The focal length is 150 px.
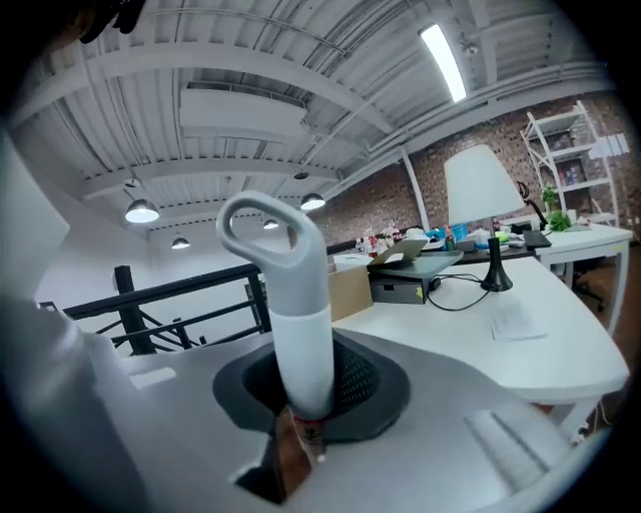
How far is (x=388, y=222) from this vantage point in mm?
3156

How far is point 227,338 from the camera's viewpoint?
2.546ft

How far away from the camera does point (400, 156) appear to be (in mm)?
2530

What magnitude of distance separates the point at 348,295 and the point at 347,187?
3.954 metres

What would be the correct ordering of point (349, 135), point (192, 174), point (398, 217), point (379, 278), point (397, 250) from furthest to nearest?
point (398, 217)
point (349, 135)
point (192, 174)
point (379, 278)
point (397, 250)

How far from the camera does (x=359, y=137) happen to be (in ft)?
8.327

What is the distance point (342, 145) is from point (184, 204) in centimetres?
414.8

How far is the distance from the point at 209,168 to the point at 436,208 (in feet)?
13.312

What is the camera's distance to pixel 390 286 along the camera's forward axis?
1.354ft

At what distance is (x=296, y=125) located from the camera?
1.664 meters

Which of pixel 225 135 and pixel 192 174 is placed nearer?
pixel 225 135

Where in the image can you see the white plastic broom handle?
[297, 330]

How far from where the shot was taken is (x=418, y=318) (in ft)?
0.989

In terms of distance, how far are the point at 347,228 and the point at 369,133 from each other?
241.4 centimetres

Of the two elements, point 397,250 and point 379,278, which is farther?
point 379,278

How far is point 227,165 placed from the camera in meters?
2.248

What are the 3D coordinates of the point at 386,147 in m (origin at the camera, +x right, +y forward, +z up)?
(1.299, 2.425, 2.037)

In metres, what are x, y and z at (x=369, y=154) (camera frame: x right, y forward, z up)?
(1.050, 2.740, 2.057)
